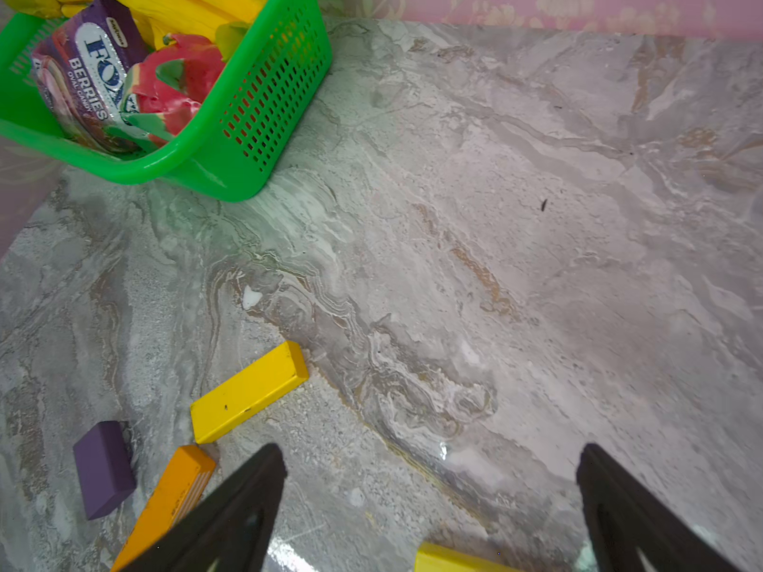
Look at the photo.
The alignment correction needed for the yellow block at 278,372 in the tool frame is 111 millimetres left and 75 millimetres down.
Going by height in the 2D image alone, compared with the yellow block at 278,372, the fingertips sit lower.
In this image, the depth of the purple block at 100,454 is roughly 255 millimetres.
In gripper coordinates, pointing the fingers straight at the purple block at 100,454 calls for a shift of 261 millimetres left and 141 millimetres down.
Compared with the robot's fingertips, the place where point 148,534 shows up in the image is lower.
